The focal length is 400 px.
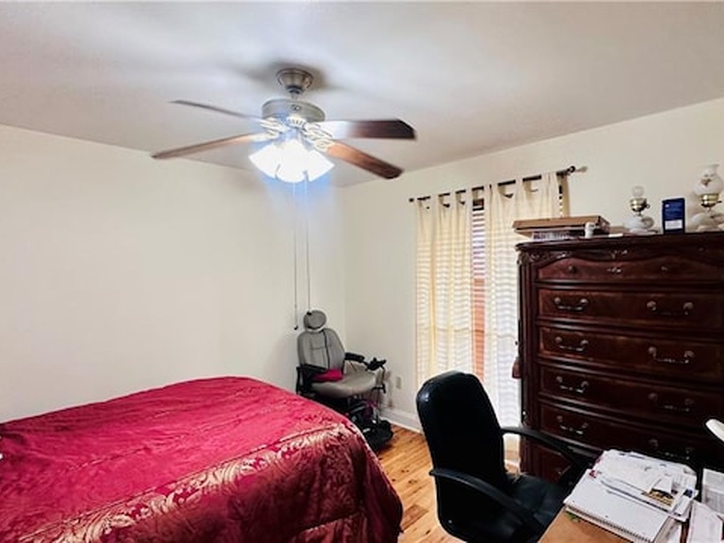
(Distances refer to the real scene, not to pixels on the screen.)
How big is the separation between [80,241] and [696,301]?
3663 mm

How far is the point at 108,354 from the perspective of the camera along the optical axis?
117 inches

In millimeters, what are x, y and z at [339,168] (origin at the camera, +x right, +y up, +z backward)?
(-186, 924, -3598)

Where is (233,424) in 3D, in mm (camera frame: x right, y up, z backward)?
(-633, -766, -2050)

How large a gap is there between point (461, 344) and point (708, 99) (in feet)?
7.41

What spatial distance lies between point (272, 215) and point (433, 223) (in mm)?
1530

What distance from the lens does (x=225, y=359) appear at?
11.6 feet

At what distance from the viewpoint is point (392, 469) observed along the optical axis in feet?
9.70

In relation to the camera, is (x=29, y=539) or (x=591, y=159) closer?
(x=29, y=539)

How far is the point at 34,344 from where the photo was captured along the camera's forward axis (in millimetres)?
2722

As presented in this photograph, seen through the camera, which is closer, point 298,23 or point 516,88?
point 298,23

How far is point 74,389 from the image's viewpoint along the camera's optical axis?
2.85 metres

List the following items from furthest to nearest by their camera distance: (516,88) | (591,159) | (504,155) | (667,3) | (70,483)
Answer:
(504,155)
(591,159)
(516,88)
(70,483)
(667,3)

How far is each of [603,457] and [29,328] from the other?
329 centimetres

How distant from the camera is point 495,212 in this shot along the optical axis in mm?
3012

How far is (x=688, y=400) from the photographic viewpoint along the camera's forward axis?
1.70 m

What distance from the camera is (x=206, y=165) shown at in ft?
11.4

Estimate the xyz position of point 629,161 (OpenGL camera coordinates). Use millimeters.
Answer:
(1686, 693, -2361)

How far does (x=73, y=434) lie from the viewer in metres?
2.06

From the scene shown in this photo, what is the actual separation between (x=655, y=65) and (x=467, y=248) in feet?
5.73

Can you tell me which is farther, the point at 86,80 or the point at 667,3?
the point at 86,80

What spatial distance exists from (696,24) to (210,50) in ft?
6.24

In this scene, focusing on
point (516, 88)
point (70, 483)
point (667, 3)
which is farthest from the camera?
point (516, 88)
